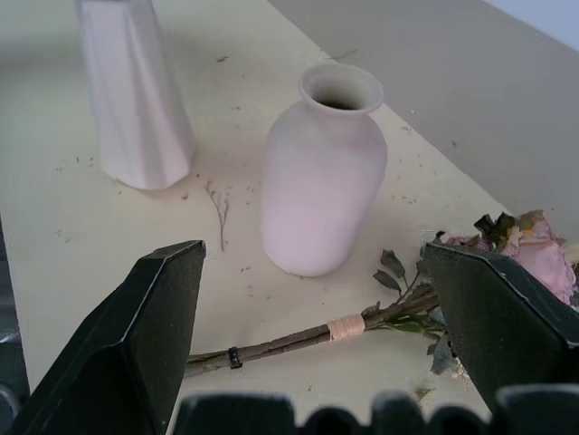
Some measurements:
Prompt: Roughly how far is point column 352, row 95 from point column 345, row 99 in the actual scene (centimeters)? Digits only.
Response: 0.4

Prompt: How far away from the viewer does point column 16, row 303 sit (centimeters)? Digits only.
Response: 23.5

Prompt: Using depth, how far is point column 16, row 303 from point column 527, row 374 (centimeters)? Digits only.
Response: 28.2

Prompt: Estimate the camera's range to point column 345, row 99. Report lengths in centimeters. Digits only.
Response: 20.0

